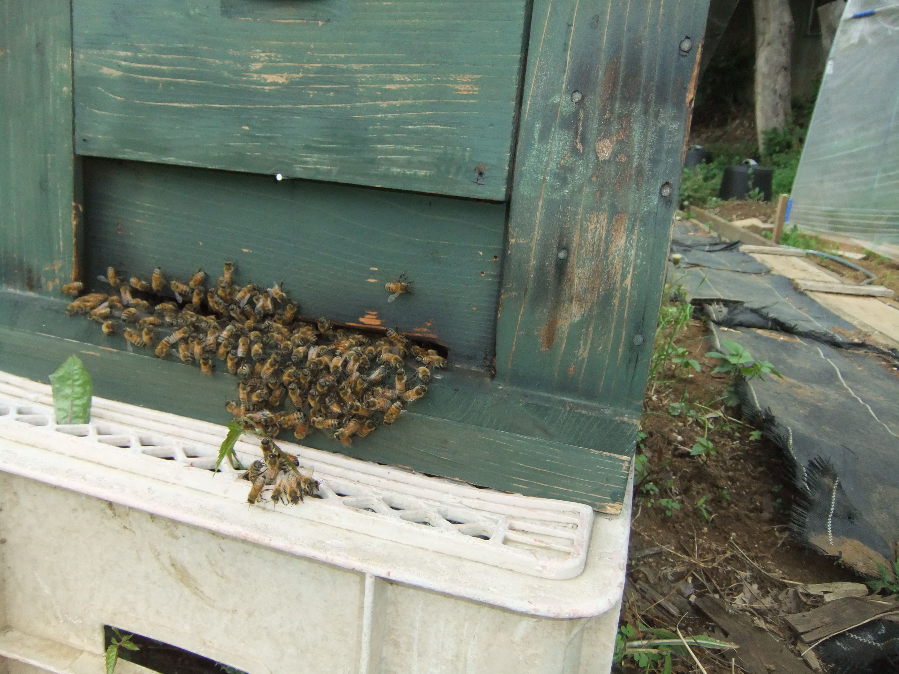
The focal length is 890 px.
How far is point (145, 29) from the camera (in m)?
1.295
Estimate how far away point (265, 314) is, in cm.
135.5
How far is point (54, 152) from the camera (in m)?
1.354
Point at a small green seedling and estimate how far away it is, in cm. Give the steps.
Location: (741, 362)
Edges: (709, 351), (782, 376)
Size in the image = sqrt((782 - 709)^2 + (376 - 351)^2) = 77 px
True size ≈ 16.4 cm
Distance from the camera = focal length * true size / size in the image = 890 * 16.4 / 77 = 189.6 cm
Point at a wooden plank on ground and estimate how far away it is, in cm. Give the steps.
Location: (843, 288)
Edges: (793, 283), (892, 293)
Size in the image = sqrt((892 - 793)^2 + (293 - 283)^2) = 100 px
True size ≈ 31.9 cm
Distance from the camera = focal length * true size / size in the image = 890 * 31.9 / 100 = 283.9 cm
